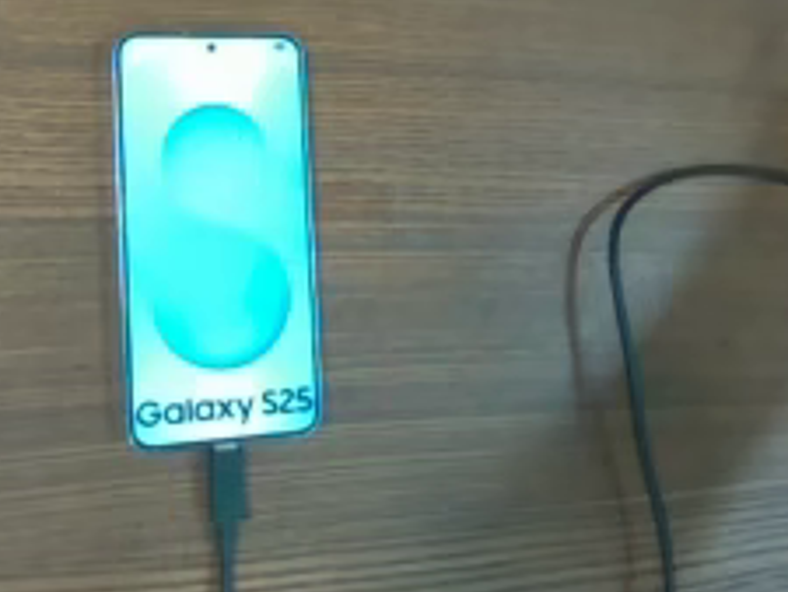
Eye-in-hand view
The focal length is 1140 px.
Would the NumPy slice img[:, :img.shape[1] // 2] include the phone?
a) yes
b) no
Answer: a
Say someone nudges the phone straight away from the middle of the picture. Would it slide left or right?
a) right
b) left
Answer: b
